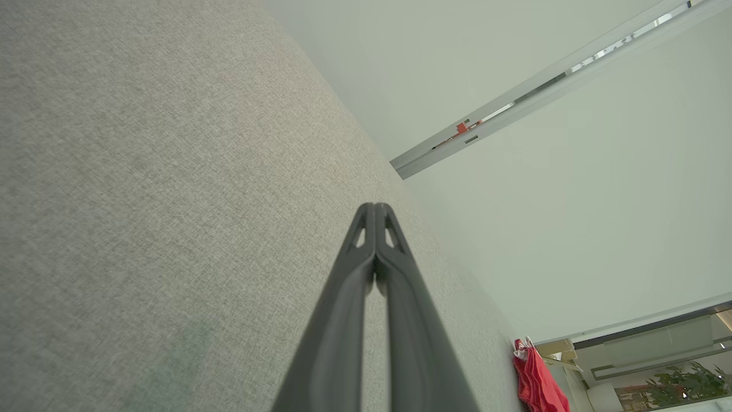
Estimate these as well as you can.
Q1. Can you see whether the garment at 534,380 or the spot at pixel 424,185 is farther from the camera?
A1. spot at pixel 424,185

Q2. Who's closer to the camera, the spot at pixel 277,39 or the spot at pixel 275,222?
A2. spot at pixel 275,222

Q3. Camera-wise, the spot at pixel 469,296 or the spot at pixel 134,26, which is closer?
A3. spot at pixel 134,26

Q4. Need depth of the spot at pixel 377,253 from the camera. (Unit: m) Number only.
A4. 0.076

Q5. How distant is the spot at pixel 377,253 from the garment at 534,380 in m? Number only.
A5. 0.570

